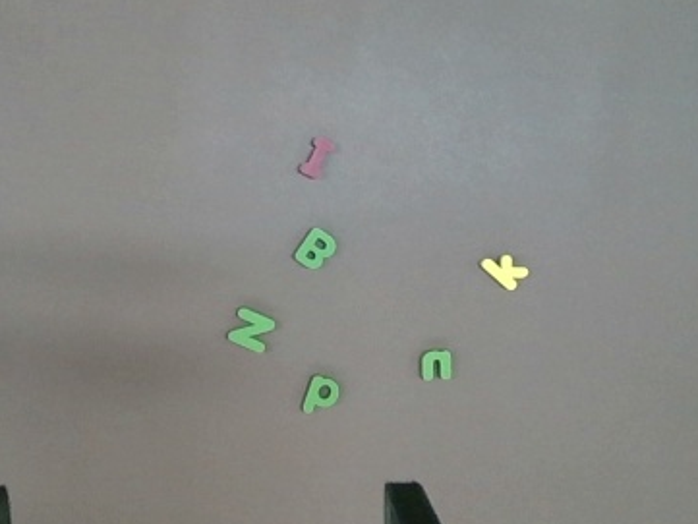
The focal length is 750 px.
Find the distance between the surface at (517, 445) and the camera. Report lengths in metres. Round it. I'd say 0.65 m.
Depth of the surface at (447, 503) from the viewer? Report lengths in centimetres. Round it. The camera is 65 cm from the surface at (447, 503).
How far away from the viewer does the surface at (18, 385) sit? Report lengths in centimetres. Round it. Looks like 59 cm.
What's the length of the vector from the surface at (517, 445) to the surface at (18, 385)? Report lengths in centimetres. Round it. They're about 42 cm apart.
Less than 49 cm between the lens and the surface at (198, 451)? No
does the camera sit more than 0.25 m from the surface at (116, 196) Yes
